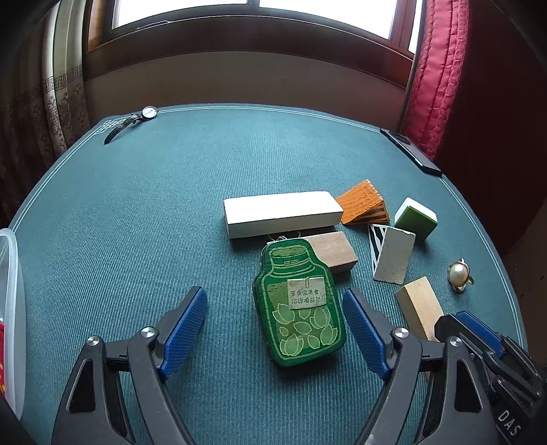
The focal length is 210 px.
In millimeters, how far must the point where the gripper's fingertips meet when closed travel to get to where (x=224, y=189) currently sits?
105

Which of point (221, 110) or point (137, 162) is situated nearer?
point (137, 162)

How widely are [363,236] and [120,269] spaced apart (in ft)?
0.656

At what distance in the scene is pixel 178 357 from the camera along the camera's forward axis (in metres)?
0.071

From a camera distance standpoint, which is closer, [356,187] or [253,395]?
[253,395]

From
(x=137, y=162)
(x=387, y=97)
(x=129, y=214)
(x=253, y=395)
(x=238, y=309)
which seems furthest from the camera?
(x=387, y=97)

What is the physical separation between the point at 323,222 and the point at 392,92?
636 millimetres

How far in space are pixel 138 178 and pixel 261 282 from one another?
18.5 cm

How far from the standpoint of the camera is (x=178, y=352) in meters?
0.072

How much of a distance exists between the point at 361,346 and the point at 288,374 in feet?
0.146

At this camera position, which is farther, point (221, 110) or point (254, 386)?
point (221, 110)

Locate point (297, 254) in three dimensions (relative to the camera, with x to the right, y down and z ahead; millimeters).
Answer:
(13, 12, 110)

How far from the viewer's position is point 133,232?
5.69 inches

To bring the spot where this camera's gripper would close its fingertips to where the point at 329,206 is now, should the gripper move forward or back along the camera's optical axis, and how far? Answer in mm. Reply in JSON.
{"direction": "forward", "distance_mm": 34}

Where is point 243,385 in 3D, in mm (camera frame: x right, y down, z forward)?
(-16, 84, 91)

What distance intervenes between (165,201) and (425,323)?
232mm

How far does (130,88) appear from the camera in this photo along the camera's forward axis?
1.384 ft

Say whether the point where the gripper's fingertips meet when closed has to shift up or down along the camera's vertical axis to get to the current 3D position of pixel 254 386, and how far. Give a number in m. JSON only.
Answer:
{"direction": "down", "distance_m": 0.049}

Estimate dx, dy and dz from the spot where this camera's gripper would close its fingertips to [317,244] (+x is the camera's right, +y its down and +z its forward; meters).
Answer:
(0.030, -0.026, 0.011)

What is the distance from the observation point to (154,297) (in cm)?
11.5

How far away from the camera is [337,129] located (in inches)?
13.62

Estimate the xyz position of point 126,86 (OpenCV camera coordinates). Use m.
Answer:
(-0.457, -0.450, 0.414)

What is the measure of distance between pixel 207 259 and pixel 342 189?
0.511ft

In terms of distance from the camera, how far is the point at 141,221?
0.500 ft

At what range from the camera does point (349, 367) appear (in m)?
0.103

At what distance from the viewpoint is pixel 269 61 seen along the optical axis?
1.421 feet

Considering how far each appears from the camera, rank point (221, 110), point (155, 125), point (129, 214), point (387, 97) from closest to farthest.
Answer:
1. point (129, 214)
2. point (155, 125)
3. point (221, 110)
4. point (387, 97)
